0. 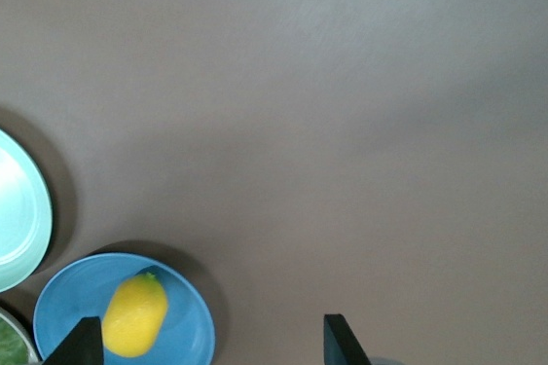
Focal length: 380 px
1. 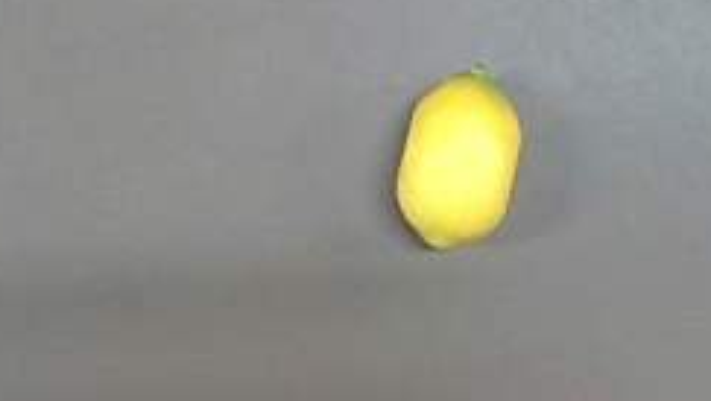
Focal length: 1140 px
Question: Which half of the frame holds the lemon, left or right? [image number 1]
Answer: right

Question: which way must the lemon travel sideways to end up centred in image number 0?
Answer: right

